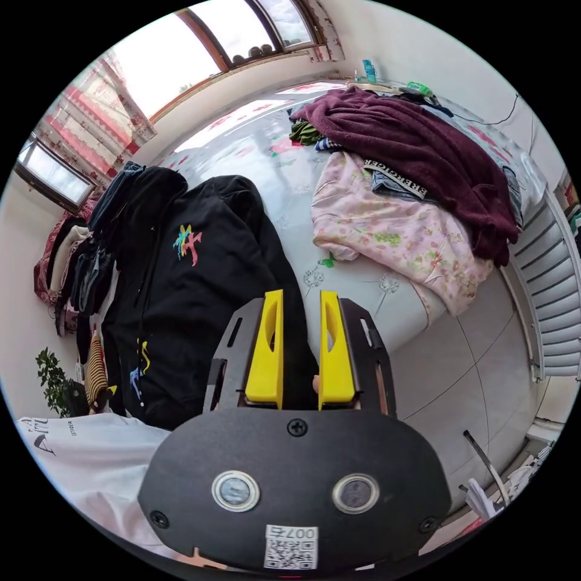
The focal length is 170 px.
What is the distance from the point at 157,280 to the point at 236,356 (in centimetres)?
45.6

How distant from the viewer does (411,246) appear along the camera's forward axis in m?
0.227

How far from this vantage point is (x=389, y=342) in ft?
0.724

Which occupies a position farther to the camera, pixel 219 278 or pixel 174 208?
pixel 174 208

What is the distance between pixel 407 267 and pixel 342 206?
0.518 ft

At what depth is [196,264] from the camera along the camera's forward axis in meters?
0.330

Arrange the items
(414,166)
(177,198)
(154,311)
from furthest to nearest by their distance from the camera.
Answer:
(177,198)
(154,311)
(414,166)

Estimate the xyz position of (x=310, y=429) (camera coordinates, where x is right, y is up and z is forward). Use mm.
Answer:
(6, -42, 43)

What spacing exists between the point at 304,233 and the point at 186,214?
0.382 m

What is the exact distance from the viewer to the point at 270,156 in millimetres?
412

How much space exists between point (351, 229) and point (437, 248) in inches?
6.02

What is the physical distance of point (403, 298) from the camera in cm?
22.1

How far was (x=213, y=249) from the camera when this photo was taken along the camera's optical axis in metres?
0.323

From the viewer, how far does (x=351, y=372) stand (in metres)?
0.066

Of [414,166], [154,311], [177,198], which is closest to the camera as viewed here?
[414,166]

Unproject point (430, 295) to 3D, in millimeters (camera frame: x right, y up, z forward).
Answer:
(217, 1, 211)

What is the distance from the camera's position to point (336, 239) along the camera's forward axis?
0.805 ft

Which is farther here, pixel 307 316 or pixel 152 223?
pixel 152 223

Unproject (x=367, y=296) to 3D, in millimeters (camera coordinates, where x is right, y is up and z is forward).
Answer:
(114, -1, 239)

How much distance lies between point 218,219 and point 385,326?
1.292 ft

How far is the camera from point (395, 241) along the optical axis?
237mm

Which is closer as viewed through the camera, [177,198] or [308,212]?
[308,212]

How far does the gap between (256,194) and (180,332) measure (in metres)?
0.348
